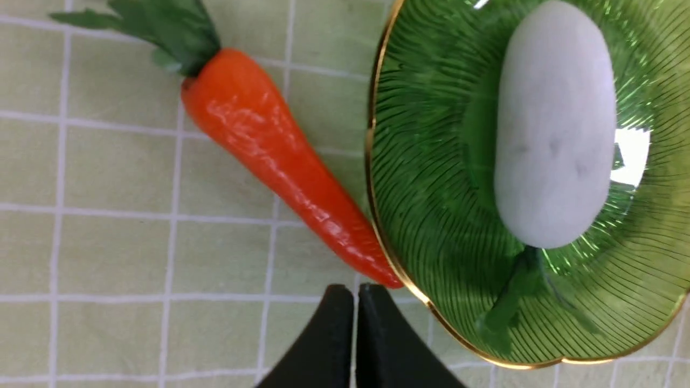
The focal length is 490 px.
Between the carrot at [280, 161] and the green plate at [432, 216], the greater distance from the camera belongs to the green plate.
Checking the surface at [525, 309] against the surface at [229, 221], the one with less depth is the surface at [229, 221].
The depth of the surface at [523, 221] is 25.6 cm.
